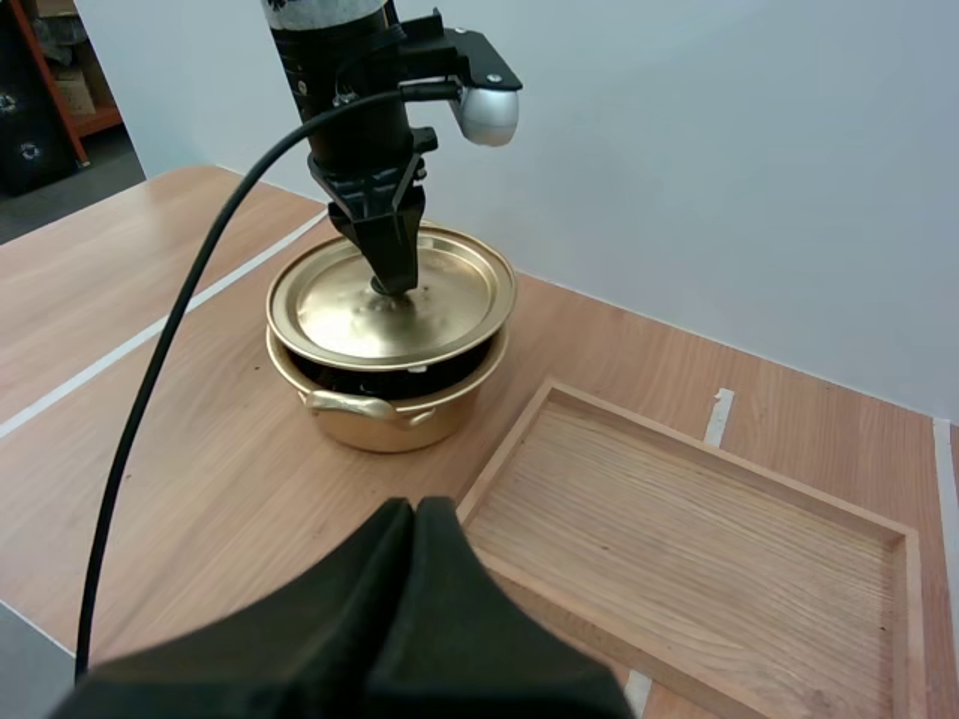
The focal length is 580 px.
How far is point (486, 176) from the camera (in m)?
0.54
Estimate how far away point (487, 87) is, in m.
0.27
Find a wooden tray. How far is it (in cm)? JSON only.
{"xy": [721, 577], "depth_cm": 35.0}
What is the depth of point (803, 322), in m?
0.48
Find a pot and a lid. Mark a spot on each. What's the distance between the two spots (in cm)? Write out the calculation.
Pot: at (391, 420), depth ≈ 34.9 cm
Lid: at (327, 313), depth ≈ 38.1 cm
Gap in the image plane ≈ 8.2 cm
Depth gap = 38.1 - 34.9 = 3.2 cm
Distance = √(gap in the image plane² + depth gap²) = √(8.2² + 3.2²) = 8.8 cm
